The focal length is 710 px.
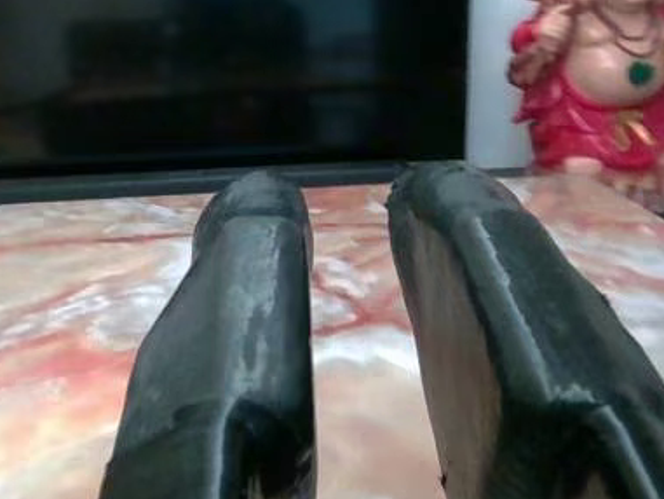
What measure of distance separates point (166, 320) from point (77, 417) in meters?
0.353

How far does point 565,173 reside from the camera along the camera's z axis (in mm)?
1207

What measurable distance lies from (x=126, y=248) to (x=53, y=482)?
34.2 centimetres

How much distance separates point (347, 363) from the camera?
443 millimetres

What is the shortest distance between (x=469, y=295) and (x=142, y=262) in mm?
572

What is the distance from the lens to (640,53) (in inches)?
45.34

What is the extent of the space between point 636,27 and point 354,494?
1060mm

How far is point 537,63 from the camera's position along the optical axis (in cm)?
113.0

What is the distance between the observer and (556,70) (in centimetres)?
117.5

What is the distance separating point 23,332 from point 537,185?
0.573 m

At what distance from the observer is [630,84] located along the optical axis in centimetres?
115.6

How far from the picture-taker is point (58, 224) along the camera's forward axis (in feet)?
2.445

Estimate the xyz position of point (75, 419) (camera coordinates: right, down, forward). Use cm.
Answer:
(-14.5, 9.6, 39.0)

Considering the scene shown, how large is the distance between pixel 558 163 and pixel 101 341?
94.7cm

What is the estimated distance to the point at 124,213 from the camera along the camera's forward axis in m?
0.768

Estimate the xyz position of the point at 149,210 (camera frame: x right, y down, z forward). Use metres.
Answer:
(-0.207, -0.044, 0.777)

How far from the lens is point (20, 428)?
0.382m

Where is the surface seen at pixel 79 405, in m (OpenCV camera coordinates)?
(-0.148, 0.091, 0.403)
